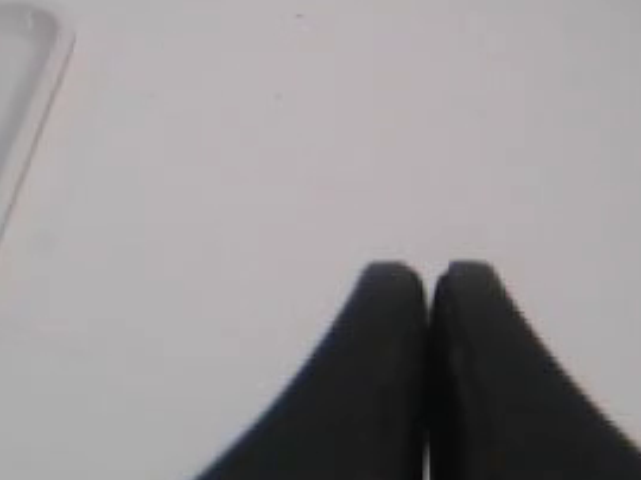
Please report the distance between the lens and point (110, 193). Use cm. 41.7
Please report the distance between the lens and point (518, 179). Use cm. 42.0
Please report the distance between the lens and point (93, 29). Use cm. 49.9
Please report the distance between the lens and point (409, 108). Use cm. 45.4
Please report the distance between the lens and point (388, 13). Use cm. 50.9
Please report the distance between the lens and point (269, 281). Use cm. 38.3
